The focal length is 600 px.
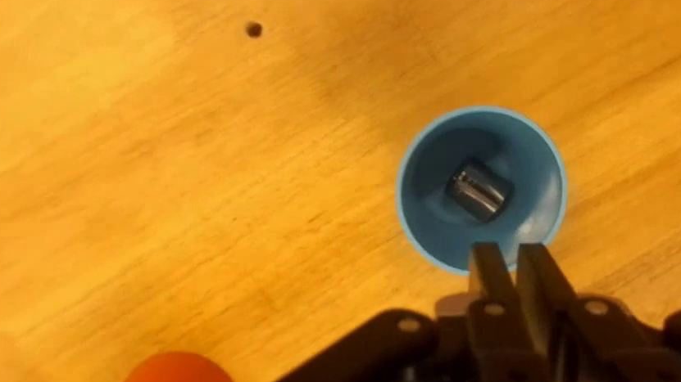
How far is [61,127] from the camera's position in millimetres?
371

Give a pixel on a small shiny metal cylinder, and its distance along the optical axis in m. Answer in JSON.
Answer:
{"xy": [479, 189], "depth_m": 0.320}

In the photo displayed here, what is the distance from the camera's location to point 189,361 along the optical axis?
1.211 ft

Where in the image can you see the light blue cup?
(533,159)

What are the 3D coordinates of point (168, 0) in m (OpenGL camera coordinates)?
(-0.095, 0.106, -0.354)

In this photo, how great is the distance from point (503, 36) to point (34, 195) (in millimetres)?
289

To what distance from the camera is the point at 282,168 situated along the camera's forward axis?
360mm

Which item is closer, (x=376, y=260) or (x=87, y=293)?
(x=376, y=260)

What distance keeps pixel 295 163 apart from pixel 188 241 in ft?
0.266

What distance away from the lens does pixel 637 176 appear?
1.103ft

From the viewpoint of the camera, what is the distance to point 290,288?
369 millimetres

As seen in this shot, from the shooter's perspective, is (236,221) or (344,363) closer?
(344,363)

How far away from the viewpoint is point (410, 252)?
35.7 centimetres

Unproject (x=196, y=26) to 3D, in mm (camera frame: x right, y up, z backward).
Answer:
(-80, 92, -355)

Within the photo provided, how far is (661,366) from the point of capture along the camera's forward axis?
0.307ft

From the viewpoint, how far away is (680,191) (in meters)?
0.334

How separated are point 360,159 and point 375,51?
6.2 centimetres

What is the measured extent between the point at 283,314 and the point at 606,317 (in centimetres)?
27.3

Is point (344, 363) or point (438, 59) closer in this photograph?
point (344, 363)
